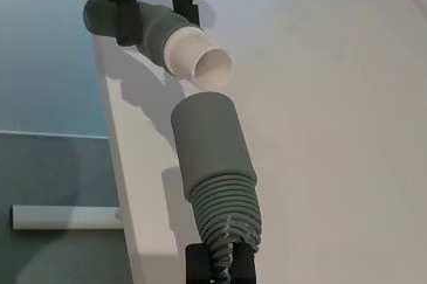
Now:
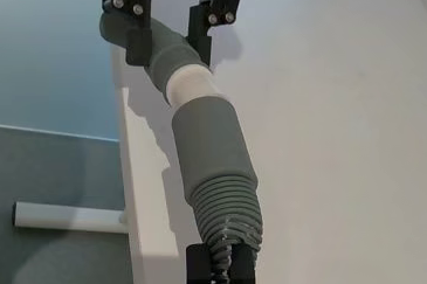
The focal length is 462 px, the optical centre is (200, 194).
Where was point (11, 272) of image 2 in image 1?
[13, 275]
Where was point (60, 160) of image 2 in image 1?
[53, 161]
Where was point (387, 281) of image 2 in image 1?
[374, 253]
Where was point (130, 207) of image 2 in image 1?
[124, 204]
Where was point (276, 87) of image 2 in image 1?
[257, 74]
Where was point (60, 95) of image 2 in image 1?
[48, 96]
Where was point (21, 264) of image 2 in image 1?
[22, 266]
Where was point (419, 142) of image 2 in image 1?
[400, 118]
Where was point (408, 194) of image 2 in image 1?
[391, 169]
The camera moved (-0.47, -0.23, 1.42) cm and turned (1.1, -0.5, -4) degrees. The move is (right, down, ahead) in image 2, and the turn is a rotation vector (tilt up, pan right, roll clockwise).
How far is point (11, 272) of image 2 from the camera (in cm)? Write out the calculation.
In image 1: (13, 275)
Lens distortion: small
Without the rotation = (13, 275) rotated by (-1.1, 0.5, 4) degrees = (12, 271)
Shift in x = 12 − 11 = 1 px, too small to triangulate
Depth by eye ≈ 117.3 cm
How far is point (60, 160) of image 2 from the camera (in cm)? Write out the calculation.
In image 1: (53, 161)
Lens distortion: small
Without the rotation = (53, 161) rotated by (-1.1, 0.5, 4) degrees = (60, 160)
Shift in x = 60 − 60 = 0 px, too small to triangulate
Depth by eye ≈ 139.7 cm
